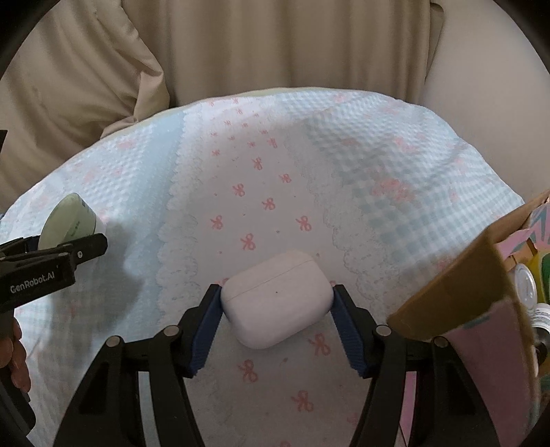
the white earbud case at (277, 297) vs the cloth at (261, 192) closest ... white earbud case
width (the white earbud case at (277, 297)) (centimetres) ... 5.4
